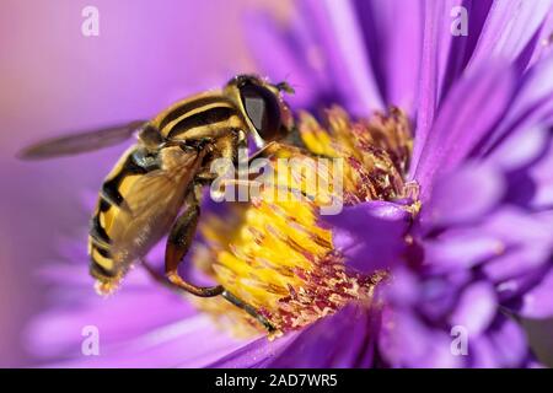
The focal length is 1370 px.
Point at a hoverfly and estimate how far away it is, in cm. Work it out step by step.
Position in the image: (171, 176)
Edges: (90, 257), (284, 82)
Apparent size = sqrt((284 - 90)**2 + (257 - 82)**2) = 261 px
Actual size ~ 1.2 cm
Depth = focal length * actual size / apparent size = 1370 * 1.2 / 261 = 6.3 cm
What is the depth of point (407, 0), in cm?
7.2
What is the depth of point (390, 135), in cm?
7.0
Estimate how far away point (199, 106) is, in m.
0.06
